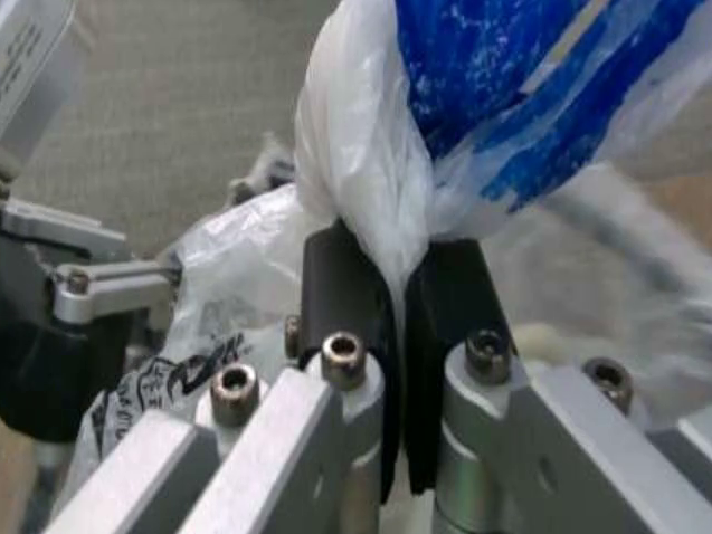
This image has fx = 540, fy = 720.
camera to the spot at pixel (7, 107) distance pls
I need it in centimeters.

14.4

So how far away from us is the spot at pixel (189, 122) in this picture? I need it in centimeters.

83.3

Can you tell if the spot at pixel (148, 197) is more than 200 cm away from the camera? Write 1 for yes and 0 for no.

0

